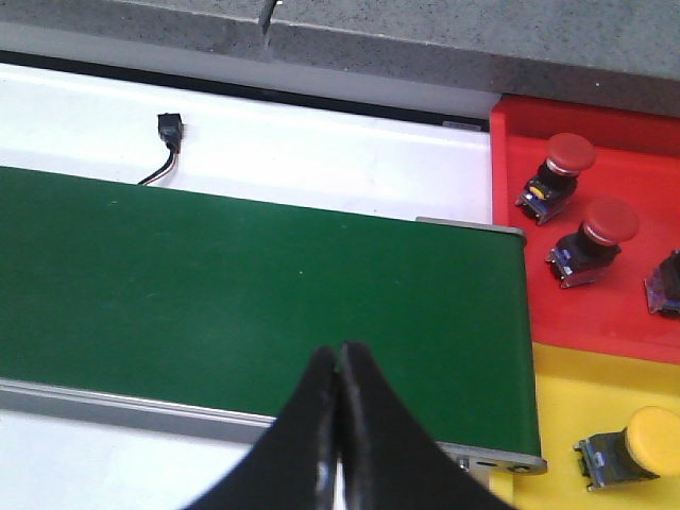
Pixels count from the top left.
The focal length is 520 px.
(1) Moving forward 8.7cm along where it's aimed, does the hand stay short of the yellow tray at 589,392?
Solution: Yes
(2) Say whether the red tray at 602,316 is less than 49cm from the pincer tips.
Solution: Yes
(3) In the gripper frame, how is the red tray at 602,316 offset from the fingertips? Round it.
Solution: Right: 20cm, down: 13cm, forward: 27cm
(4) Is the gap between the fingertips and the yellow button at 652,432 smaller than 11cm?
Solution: No
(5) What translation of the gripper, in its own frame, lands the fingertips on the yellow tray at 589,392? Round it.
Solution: Right: 18cm, down: 16cm, forward: 22cm
